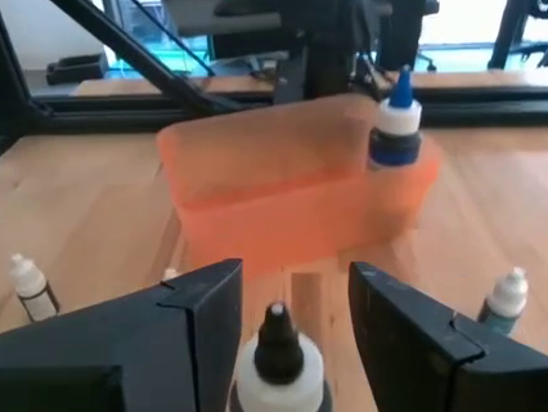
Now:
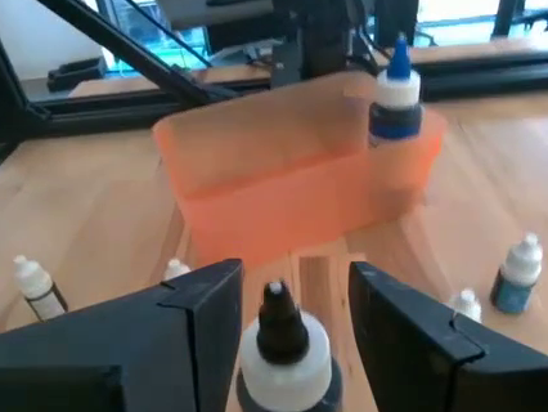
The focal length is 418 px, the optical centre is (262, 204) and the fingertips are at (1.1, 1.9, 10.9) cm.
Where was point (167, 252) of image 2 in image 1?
[162, 260]
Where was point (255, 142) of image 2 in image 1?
[255, 156]
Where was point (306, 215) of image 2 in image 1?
[302, 233]
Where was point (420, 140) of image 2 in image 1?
[416, 168]
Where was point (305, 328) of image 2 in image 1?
[301, 351]
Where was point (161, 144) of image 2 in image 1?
[164, 153]
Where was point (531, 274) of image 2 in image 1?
[517, 306]
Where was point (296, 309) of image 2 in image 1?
[294, 332]
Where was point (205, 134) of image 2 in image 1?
[208, 146]
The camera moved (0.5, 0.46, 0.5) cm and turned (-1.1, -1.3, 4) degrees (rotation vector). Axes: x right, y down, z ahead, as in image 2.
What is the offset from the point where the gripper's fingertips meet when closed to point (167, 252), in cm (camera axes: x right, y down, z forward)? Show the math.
In image 1: (162, 260)
Lens distortion: small
With the camera's turn undone = (162, 260) rotated by (1.1, 1.3, -4) degrees = (176, 258)
Disparity in x = 176 − 167 = 9 px, too small to triangulate
Depth by eye ≈ 30.0 cm
Right of the camera = (x − centre x) × depth / focal length = (167 − 262) × 30.0 / 418 = -6.8 cm
Down from the camera = (y − centre y) × depth / focal length = (252 − 204) × 30.0 / 418 = 3.4 cm
From the fingertips = (right, down, depth) − fingertips = (-6.8, 3.4, 30.0) − (1.1, 1.9, 10.9) = (-7.9, 1.5, 19.1) cm
Would the fingertips close on that exact spot? no
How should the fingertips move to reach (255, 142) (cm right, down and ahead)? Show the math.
In image 1: (255, 156)
Lens distortion: small
With the camera's turn undone = (255, 156) rotated by (1.1, 1.3, -4) degrees = (261, 148)
Disparity in x = 261 − 255 = 6 px, too small to triangulate
Depth by eye ≈ 33.4 cm
Right of the camera = (x − centre x) × depth / focal length = (255 − 262) × 33.4 / 418 = -0.6 cm
Down from the camera = (y − centre y) × depth / focal length = (142 − 204) × 33.4 / 418 = -5.0 cm
From the fingertips = (right, down, depth) − fingertips = (-0.6, -5.0, 33.4) − (1.1, 1.9, 10.9) = (-1.7, -6.9, 22.5) cm
Would the fingertips close on that exact spot? no
